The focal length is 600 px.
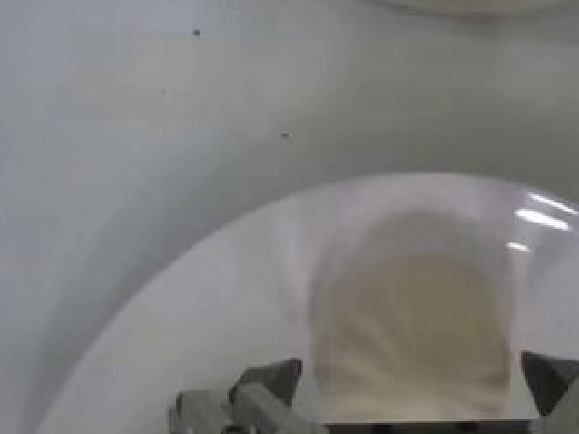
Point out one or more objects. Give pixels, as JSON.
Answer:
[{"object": "bun", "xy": [412, 313]}]

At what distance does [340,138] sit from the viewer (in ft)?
0.888

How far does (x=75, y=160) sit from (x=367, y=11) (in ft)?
0.476

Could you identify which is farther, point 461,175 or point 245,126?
point 245,126

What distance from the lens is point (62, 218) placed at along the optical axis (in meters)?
0.271

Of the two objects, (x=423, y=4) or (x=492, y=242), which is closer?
(x=492, y=242)

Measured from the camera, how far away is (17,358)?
26.3 cm

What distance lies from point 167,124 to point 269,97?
4.6cm

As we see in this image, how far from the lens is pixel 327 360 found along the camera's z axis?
0.246 meters

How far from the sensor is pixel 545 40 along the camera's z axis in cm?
27.4

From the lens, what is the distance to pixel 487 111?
269 millimetres

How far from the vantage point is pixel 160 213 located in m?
0.270

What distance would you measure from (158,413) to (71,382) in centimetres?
3.4

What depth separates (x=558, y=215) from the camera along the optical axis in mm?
237

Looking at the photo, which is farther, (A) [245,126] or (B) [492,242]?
(A) [245,126]

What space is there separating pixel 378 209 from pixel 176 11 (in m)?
0.129

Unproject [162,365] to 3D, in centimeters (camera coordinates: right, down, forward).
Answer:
(-4.8, 5.9, 24.4)

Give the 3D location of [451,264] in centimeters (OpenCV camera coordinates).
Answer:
(6.8, 2.0, 24.4)
